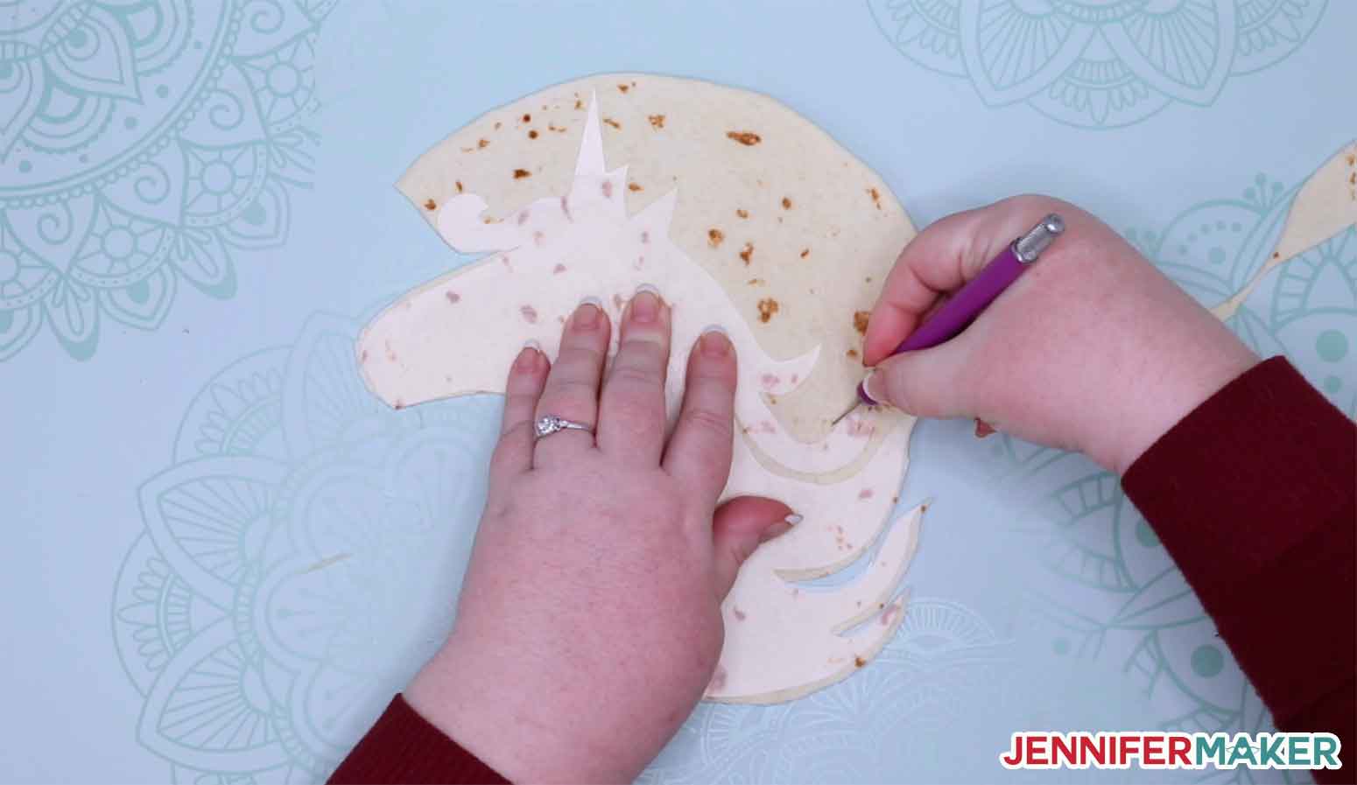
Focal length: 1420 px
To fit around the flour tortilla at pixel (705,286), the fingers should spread 257 millimeters.
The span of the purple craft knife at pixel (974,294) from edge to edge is 10 millimeters.
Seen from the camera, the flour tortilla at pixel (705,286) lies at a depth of 567 millimeters.
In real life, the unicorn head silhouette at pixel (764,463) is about 247 millimeters long.
